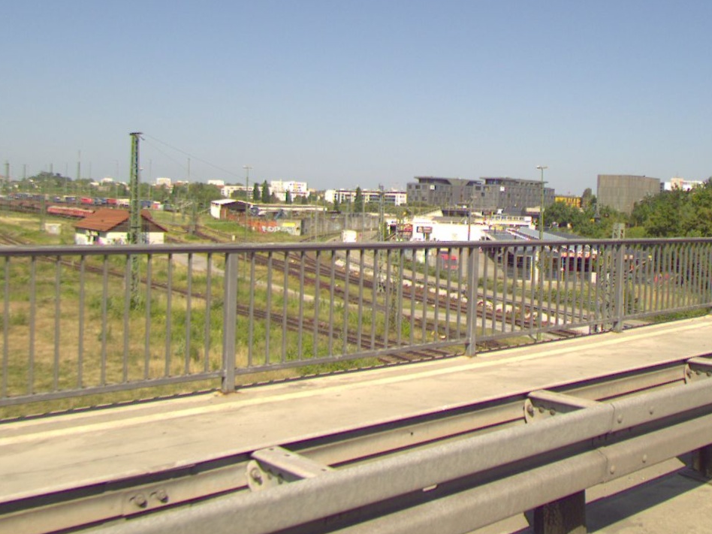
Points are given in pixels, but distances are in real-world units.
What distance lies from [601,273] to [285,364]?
3659 centimetres

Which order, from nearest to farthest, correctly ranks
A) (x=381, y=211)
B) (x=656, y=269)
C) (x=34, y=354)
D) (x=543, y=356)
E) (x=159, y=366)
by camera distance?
(x=656, y=269) < (x=159, y=366) < (x=34, y=354) < (x=543, y=356) < (x=381, y=211)

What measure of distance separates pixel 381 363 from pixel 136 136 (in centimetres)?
2878

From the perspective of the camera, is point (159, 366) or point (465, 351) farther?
point (465, 351)

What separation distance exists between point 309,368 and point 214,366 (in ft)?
17.6

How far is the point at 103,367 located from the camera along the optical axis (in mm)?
42852

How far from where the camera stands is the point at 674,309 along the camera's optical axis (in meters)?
8.72

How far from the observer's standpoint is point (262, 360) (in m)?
43.6

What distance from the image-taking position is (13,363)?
43.6m

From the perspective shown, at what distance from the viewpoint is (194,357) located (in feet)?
146

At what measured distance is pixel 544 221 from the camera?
2081 inches

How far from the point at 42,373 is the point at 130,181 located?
74.6ft

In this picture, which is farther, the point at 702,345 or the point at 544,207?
the point at 544,207

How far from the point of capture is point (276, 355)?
146ft

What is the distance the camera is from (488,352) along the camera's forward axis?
162ft

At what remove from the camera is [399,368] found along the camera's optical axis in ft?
150

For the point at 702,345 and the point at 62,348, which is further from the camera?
the point at 62,348

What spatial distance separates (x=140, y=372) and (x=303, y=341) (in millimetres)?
10163

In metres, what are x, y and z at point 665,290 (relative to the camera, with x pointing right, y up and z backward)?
(3.65, -0.27, -8.56)

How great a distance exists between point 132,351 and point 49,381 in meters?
8.24

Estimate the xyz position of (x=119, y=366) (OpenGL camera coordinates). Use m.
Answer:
(-13.17, -5.31, -43.18)

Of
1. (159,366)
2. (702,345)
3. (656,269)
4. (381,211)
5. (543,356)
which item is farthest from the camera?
(381,211)

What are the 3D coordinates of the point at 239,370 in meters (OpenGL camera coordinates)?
(-6.39, -5.48, -42.38)
